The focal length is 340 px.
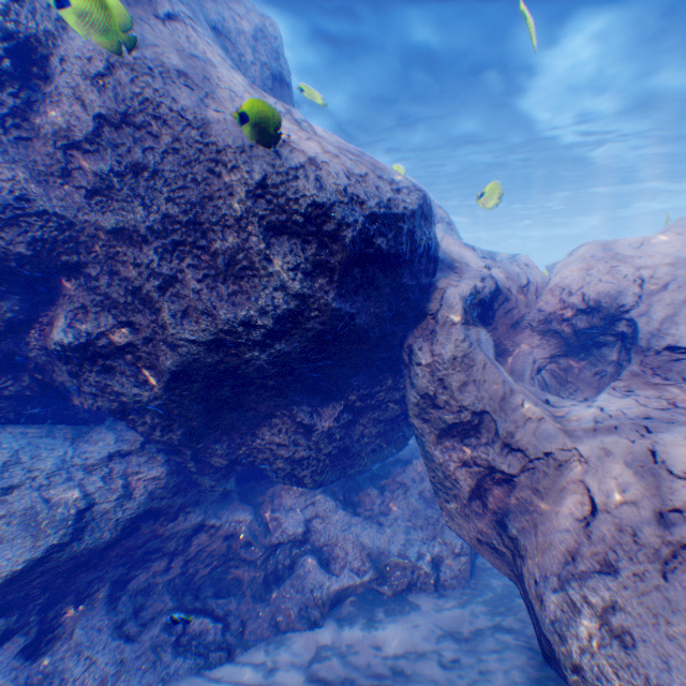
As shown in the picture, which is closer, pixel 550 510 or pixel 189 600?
pixel 550 510

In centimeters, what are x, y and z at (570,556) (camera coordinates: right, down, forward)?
(245, 230, 370)

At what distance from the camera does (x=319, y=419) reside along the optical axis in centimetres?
554

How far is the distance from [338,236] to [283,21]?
960cm

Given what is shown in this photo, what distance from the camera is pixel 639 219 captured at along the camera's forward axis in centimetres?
3219

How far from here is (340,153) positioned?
13.1 ft

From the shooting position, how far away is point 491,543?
465 centimetres

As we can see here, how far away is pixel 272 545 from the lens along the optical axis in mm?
6352

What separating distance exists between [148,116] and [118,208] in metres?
1.02

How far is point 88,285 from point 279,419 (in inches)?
119

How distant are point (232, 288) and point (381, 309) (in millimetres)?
1972

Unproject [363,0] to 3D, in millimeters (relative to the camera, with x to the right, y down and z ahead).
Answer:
(526, -8619, 8633)

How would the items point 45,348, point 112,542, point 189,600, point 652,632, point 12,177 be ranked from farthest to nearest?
point 189,600, point 112,542, point 45,348, point 12,177, point 652,632

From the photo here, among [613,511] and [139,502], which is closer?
[613,511]

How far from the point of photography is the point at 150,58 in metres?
3.75

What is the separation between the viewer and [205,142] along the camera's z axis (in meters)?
3.68

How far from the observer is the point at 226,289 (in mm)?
3914

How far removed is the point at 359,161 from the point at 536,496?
4.74 metres

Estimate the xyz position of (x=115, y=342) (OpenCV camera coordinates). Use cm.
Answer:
(-270, -1, 407)

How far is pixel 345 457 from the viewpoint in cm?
609

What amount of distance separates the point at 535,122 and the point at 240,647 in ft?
63.5

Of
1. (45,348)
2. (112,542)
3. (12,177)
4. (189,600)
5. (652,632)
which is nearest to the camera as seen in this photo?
(652,632)

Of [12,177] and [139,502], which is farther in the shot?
[139,502]
